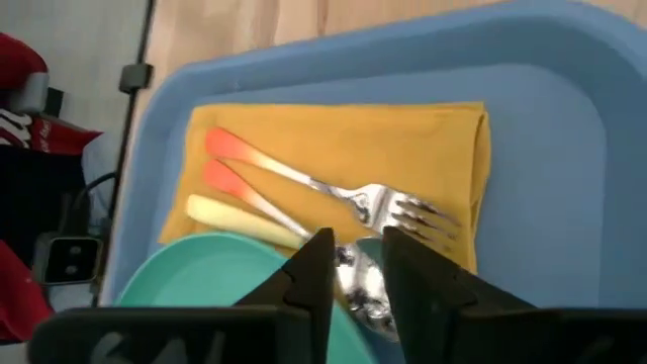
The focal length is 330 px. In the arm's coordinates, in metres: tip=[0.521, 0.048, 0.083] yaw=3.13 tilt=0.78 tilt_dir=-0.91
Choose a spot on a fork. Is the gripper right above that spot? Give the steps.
Fork: at (374, 197)
Where the gripper would land: (416, 245)
Gap right in the image ≈ -0.019 m
Gap up in the image ≈ 0.025 m
Image right, in the arm's axes = (cos(yaw), sin(yaw)) = (cos(3.13), sin(3.13)) = (-1.000, 0.012)
Image up, in the arm's axes = (-sin(yaw), cos(yaw)) = (-0.012, -1.000)
Move = gap right · image right + gap up · image up = -0.019 · (-1.000, 0.012) + 0.025 · (-0.012, -1.000) = (0.019, -0.025) m
Goal = tip + move = (0.521, 0.048) + (0.019, -0.025) = (0.540, 0.023) m
Length of the move = √(0.019² + (-0.025)²) = 0.031 m
Lined up (within 0.02 m)? 0.031 ≥ 0.02, so no
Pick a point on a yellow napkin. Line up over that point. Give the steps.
Yellow napkin: at (303, 131)
Where the gripper would land: (416, 245)
Gap right in the image ≈ -0.066 m
Gap up in the image ≈ 0.072 m
Image right, in the arm's axes = (cos(yaw), sin(yaw)) = (cos(3.13), sin(3.13)) = (-1.000, 0.012)
Image up, in the arm's axes = (-sin(yaw), cos(yaw)) = (-0.012, -1.000)
Move = gap right · image right + gap up · image up = -0.066 · (-1.000, 0.012) + 0.072 · (-0.012, -1.000) = (0.065, -0.073) m
Goal = tip + move = (0.521, 0.048) + (0.065, -0.073) = (0.586, -0.025) m
Length of the move = √(0.065² + (-0.073)²) = 0.098 m
Already lined up (within 0.02 m)? 0.098 ≥ 0.02, so no
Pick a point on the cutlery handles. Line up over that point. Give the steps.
Cutlery handles: at (223, 179)
Where the gripper would land: (416, 245)
Gap right in the image ≈ -0.138 m
Gap up in the image ≈ 0.049 m
Image right, in the arm's axes = (cos(yaw), sin(yaw)) = (cos(3.13), sin(3.13)) = (-1.000, 0.012)
Image up, in the arm's axes = (-sin(yaw), cos(yaw)) = (-0.012, -1.000)
Move = gap right · image right + gap up · image up = -0.138 · (-1.000, 0.012) + 0.049 · (-0.012, -1.000) = (0.137, -0.051) m
Goal = tip + move = (0.521, 0.048) + (0.137, -0.051) = (0.658, -0.003) m
Length of the move = √(0.137² + (-0.051)²) = 0.146 m
Already lined up (within 0.02 m)? 0.146 ≥ 0.02, so no
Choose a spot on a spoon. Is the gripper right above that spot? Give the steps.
Spoon: at (360, 279)
Where the gripper would land: (416, 245)
Gap right in the image ≈ -0.024 m
Gap up in the image ≈ -0.017 m
Image right, in the arm's axes = (cos(yaw), sin(yaw)) = (cos(3.13), sin(3.13)) = (-1.000, 0.012)
Image up, in the arm's axes = (-sin(yaw), cos(yaw)) = (-0.012, -1.000)
Move = gap right · image right + gap up · image up = -0.024 · (-1.000, 0.012) + (-0.017) · (-0.012, -1.000) = (0.024, 0.017) m
Goal = tip + move = (0.521, 0.048) + (0.024, 0.017) = (0.545, 0.065) m
Length of the move = √(0.024² + 0.017²) = 0.029 m
Lined up (within 0.02 m)? 0.029 ≥ 0.02, so no
